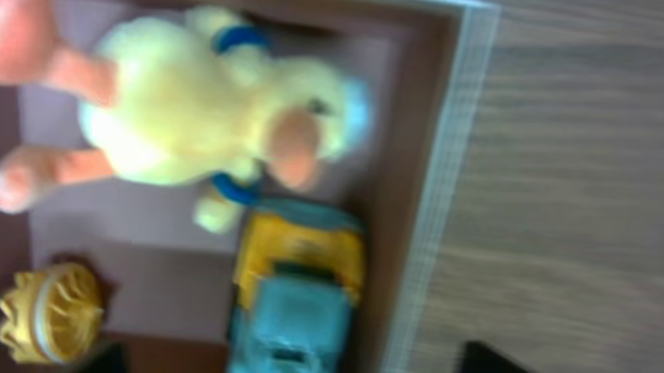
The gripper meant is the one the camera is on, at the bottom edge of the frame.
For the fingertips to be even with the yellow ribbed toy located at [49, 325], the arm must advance 0.082 meters.
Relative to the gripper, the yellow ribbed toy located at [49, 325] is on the left.
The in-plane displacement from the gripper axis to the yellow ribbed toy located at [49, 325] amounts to 0.116 meters left and 0.058 meters down.
